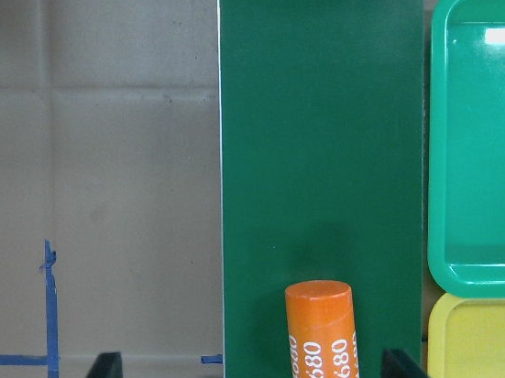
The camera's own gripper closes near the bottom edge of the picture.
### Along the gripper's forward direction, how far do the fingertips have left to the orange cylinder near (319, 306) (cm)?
roughly 11.5cm

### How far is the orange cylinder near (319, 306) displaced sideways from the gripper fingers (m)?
0.053m to the right

